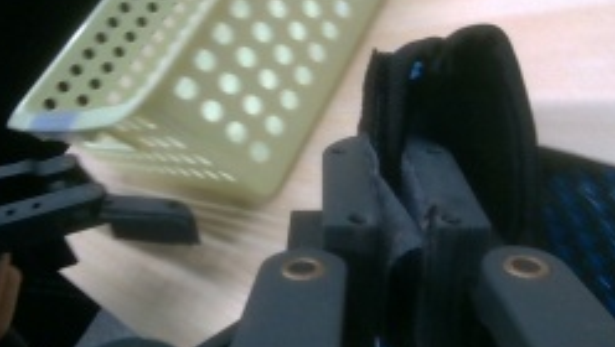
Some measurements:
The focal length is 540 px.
Q1. Camera-to-point at (x=522, y=318) range? Use millimetres.
A1. Looks like 62 millimeters.

Q2. how far away is the spot at (x=613, y=219) from the camera in this shot
Use millimetres.
A2. That's 124 millimeters.

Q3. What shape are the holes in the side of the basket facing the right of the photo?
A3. Round.

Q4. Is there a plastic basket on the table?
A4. Yes, there is.

Q5. Which of the two, the point at (x=497, y=21) or the point at (x=544, y=83), is further from the camera?
A5. It's the point at (x=497, y=21).

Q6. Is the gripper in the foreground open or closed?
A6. Closed on a dark item.

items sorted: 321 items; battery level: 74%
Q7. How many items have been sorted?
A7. 321 items have been sorted.

Q8. Of the point at (x=192, y=45) and the point at (x=531, y=286), which has the smaller depth?
A8. the point at (x=531, y=286)

